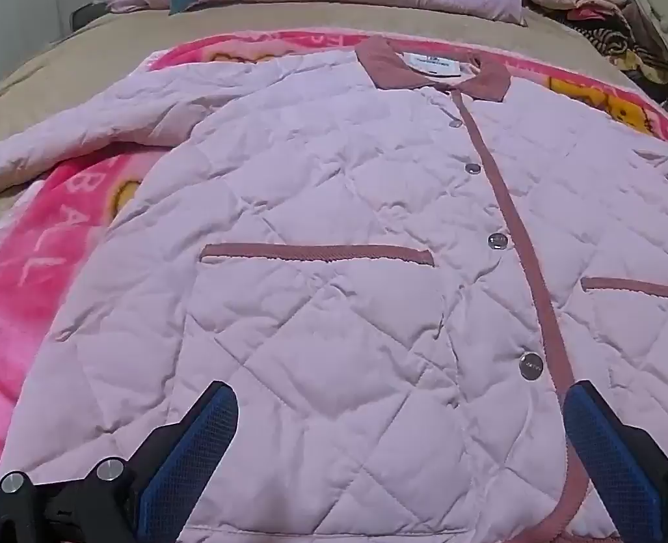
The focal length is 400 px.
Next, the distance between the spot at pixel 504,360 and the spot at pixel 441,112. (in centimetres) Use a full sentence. The spot at pixel 504,360 and the spot at pixel 441,112 sit about 32.1 centimetres from each other.
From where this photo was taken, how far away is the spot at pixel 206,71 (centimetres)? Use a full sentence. The estimated depth of the spot at pixel 206,71 from the camera is 45.5 centimetres.
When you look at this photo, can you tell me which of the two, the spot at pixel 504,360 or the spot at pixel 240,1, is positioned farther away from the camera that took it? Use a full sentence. Checking the spot at pixel 504,360 against the spot at pixel 240,1, the farther from the camera turns out to be the spot at pixel 240,1.
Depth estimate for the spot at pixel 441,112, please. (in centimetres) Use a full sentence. The spot at pixel 441,112 is at a depth of 41.8 centimetres.
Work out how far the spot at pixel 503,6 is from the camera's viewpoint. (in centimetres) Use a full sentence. The depth at the spot at pixel 503,6 is 105.6 centimetres.
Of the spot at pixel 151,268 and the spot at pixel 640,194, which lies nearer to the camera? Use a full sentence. In the depth comparison of the spot at pixel 151,268 and the spot at pixel 640,194, the closer one is the spot at pixel 151,268.
